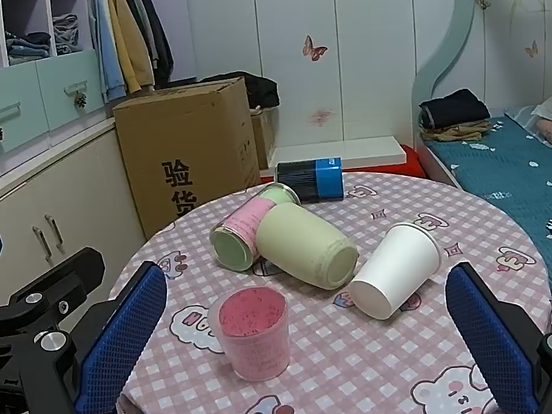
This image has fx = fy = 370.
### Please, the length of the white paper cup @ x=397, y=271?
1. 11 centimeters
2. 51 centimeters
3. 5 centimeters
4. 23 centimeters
1

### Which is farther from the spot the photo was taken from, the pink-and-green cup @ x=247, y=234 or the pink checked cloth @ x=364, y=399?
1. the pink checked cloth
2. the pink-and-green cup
2

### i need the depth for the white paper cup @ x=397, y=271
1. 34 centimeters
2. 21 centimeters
1

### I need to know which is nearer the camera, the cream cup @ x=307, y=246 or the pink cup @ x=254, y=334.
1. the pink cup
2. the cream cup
1

